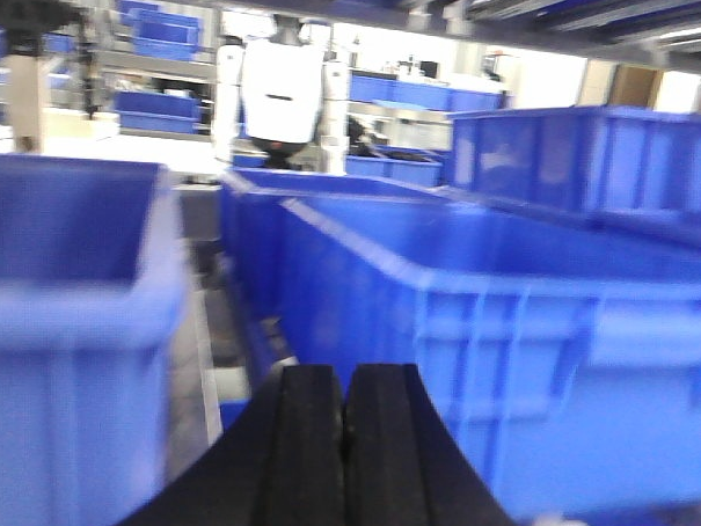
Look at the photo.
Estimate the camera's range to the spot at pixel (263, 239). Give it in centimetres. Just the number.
66.8

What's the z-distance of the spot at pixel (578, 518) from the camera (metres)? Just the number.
0.386

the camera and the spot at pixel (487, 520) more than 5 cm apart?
yep

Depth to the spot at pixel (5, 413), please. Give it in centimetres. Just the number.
21.4

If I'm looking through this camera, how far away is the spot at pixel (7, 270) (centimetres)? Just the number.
59.6

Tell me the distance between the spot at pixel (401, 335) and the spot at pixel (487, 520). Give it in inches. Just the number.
10.1

